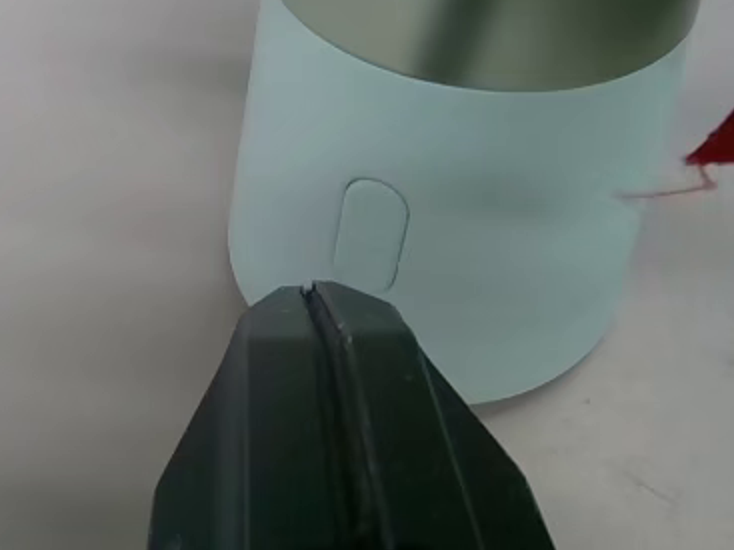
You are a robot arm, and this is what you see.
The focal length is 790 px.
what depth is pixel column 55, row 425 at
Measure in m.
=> That's 0.132 m.
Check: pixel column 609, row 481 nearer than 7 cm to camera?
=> Nope.
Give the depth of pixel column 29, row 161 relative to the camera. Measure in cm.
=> Roughly 17.2 cm from the viewpoint.
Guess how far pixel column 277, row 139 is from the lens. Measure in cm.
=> Roughly 12.2 cm.
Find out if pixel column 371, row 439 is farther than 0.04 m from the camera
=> Yep.
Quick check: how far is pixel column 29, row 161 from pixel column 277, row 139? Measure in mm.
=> Somewhere around 81 mm.
